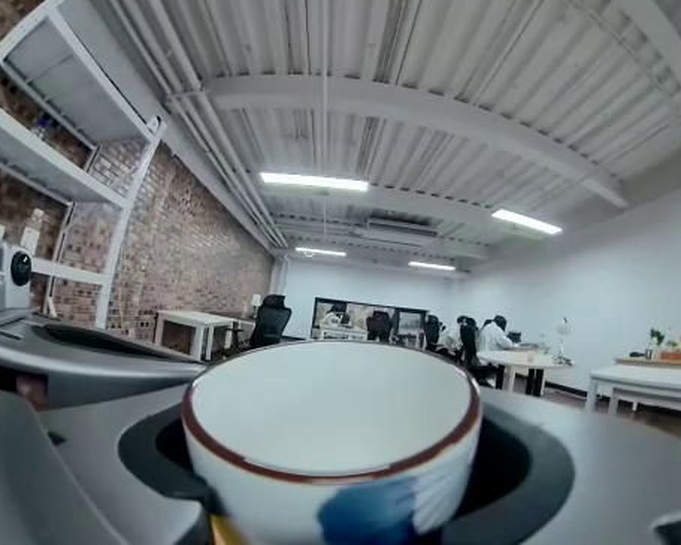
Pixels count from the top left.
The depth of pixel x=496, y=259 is 3.92 m.
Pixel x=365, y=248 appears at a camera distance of 4.46 m.
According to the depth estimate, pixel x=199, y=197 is 2.25 m from the camera.
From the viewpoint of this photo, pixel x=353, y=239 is 4.34 m away.
